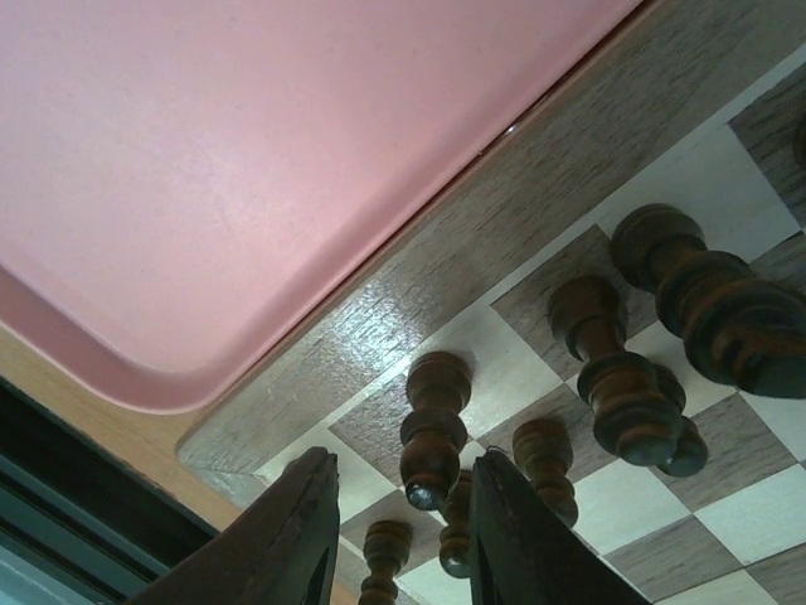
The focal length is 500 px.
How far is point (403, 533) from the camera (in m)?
0.16
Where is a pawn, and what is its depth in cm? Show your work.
Pixel: (387, 542)
Edges: (366, 561), (402, 567)
Size in pixels = sqrt((402 - 366)**2 + (567 - 561)**2) = 36 px
Actual size ~ 1.1 cm
Depth = focal length * actual size / size in pixels = 500 * 1.1 / 36 = 15.3 cm
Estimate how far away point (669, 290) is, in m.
0.08
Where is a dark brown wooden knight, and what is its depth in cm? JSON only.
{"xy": [739, 322], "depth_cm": 6.7}
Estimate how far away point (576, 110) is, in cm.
10.0
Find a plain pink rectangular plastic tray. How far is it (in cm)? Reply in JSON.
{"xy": [208, 158], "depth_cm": 13.5}
